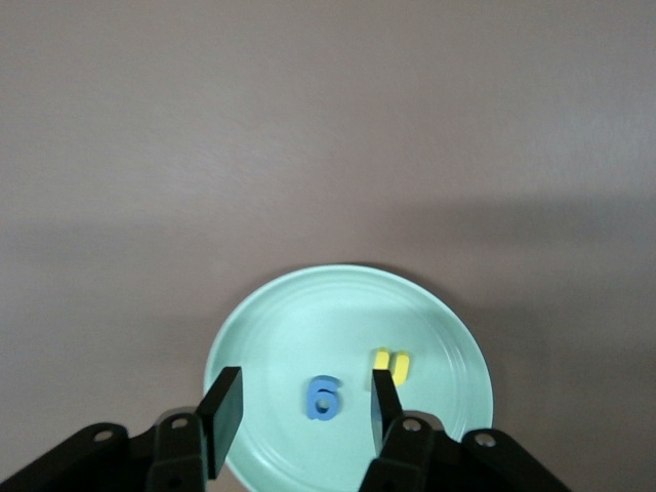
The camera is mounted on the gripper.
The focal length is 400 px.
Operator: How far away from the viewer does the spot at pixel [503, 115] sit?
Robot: The camera is separated from the spot at pixel [503, 115] by 260 mm.
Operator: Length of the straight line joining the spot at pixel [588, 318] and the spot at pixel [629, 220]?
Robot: Going straight from the spot at pixel [588, 318] to the spot at pixel [629, 220] covers 71 mm.
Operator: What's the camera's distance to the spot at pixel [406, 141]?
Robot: The distance from the camera to the spot at pixel [406, 141] comes out to 269 mm.
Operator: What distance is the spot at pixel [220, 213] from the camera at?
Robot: The depth of the spot at pixel [220, 213] is 291 mm.
